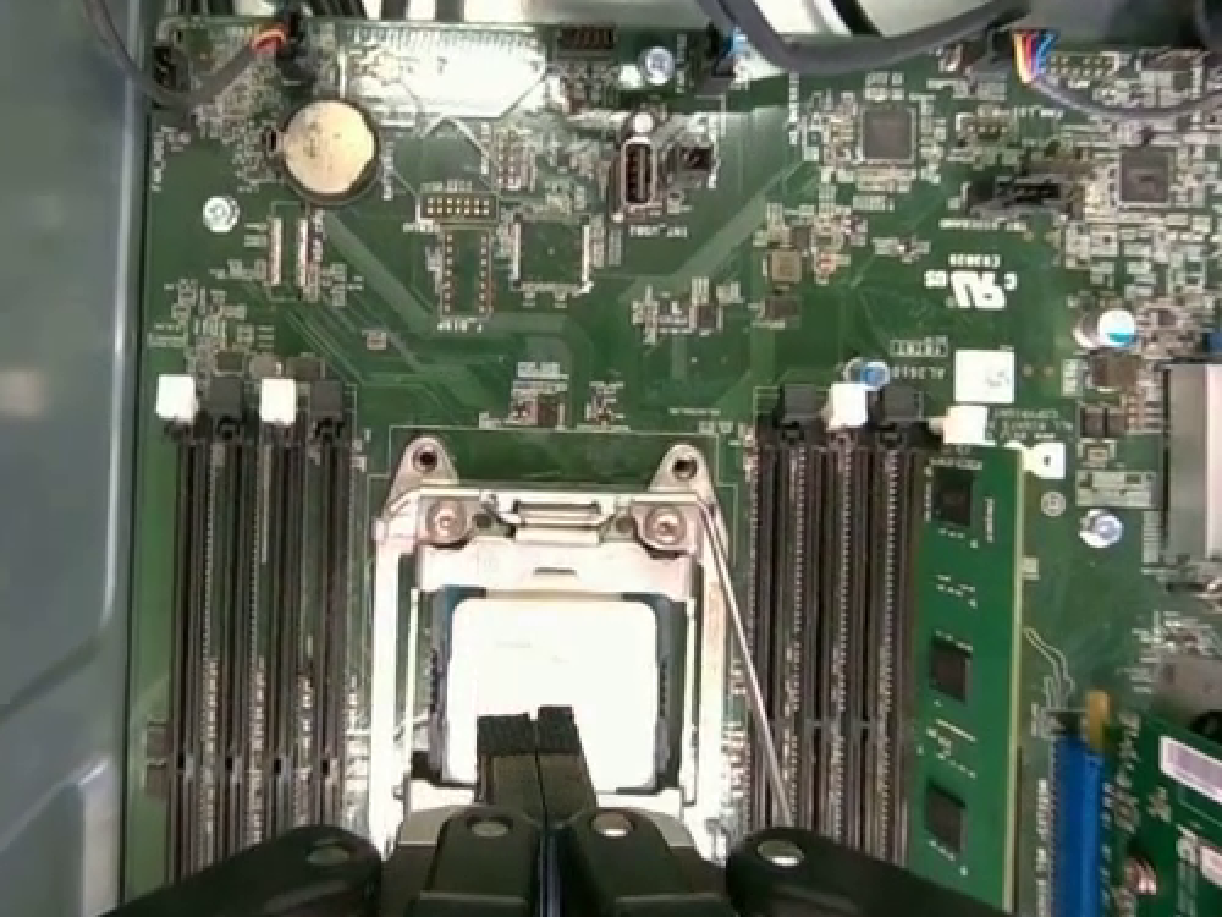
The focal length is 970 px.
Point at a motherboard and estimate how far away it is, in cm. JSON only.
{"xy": [573, 350], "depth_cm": 21.1}
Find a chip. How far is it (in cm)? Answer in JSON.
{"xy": [883, 121], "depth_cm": 21.3}
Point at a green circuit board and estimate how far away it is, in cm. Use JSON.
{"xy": [536, 301], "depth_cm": 21.2}
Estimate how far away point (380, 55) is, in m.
0.213
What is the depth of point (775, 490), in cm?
20.7
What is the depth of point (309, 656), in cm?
20.8
